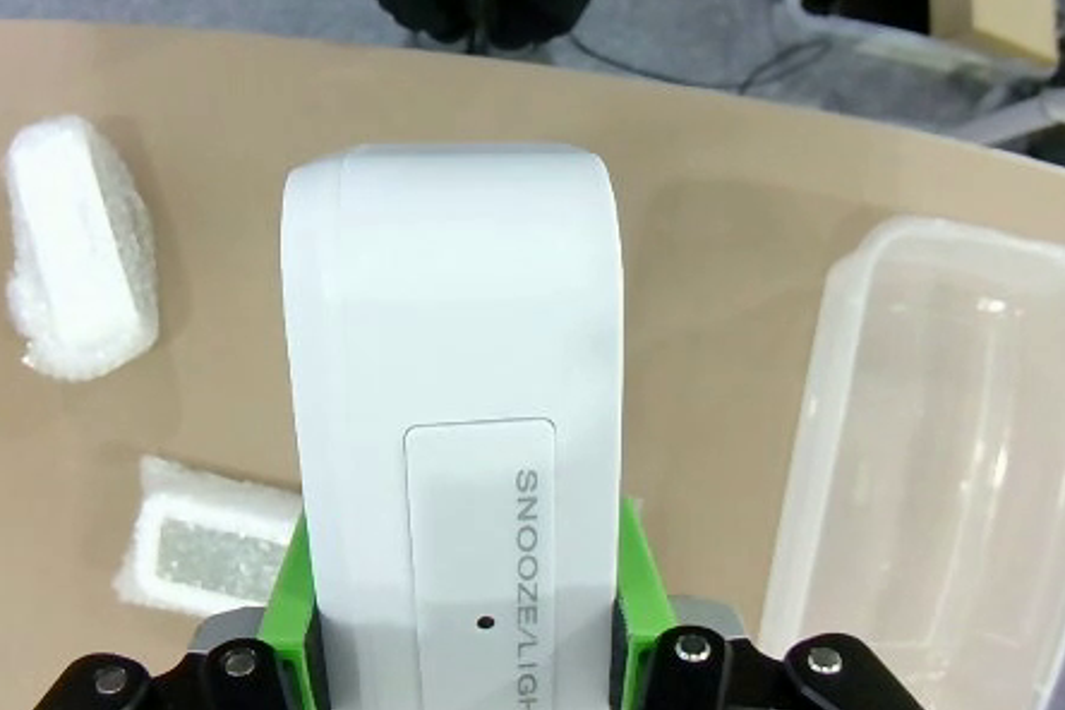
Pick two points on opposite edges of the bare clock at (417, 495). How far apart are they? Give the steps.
Physical span: about 4.1 cm
Edge pixels: (305, 495), (617, 495)
Span in the image = 617 - 305 = 312 px
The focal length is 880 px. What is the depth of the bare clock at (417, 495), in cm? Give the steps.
Distance from the camera = focal length * physical span / span in the image = 880 * 4.1 / 312 = 11.6 cm
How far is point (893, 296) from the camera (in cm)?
53.3
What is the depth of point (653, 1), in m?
1.394
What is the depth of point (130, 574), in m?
0.507
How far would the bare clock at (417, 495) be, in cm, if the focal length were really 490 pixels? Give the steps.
Distance from the camera = focal length * physical span / span in the image = 490 * 4.1 / 312 = 6.4 cm
